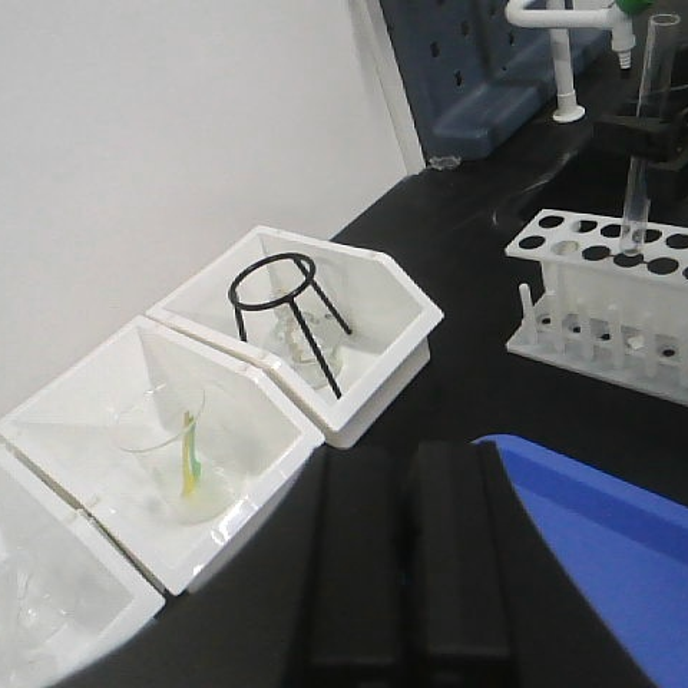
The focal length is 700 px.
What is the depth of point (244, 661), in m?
0.066
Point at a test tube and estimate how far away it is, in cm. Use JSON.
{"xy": [662, 25], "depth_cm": 44.9}
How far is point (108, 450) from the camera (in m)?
0.654
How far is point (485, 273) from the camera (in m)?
0.771
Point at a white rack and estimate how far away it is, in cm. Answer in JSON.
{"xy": [652, 323], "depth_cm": 56.8}
